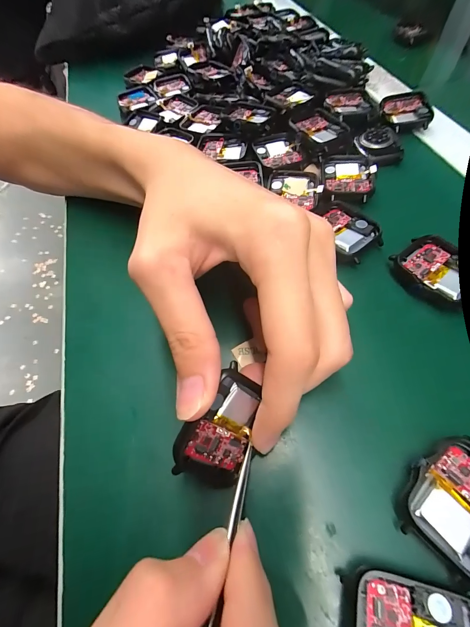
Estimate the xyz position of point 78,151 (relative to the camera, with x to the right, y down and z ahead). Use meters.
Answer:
(-0.100, -0.104, 0.188)

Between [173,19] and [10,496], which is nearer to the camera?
[10,496]

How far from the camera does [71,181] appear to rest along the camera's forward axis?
0.207 meters

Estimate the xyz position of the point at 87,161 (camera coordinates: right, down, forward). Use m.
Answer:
(-0.095, -0.098, 0.187)

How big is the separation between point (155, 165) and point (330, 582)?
202 mm

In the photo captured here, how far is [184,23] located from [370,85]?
0.799ft

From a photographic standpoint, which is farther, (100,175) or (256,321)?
(100,175)

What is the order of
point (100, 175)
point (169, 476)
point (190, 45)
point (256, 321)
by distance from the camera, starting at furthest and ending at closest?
1. point (190, 45)
2. point (100, 175)
3. point (256, 321)
4. point (169, 476)

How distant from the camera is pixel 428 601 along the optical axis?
0.330ft

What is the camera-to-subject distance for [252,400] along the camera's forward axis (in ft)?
0.430

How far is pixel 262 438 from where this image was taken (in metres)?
0.123

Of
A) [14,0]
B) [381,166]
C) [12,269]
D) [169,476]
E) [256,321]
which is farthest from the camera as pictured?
[12,269]

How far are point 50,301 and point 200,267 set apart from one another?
1.194 meters

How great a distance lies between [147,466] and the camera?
0.133m

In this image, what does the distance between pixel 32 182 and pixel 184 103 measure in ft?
0.536

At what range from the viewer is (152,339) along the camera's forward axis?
0.557 feet

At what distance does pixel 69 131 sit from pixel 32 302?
1.140 meters

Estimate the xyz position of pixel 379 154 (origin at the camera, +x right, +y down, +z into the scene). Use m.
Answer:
(0.112, -0.123, 0.226)

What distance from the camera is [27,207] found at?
1387 millimetres

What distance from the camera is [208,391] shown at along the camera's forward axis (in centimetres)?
11.0

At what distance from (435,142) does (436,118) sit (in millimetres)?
20

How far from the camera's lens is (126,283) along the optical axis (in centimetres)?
19.1

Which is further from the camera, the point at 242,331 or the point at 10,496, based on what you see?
the point at 10,496
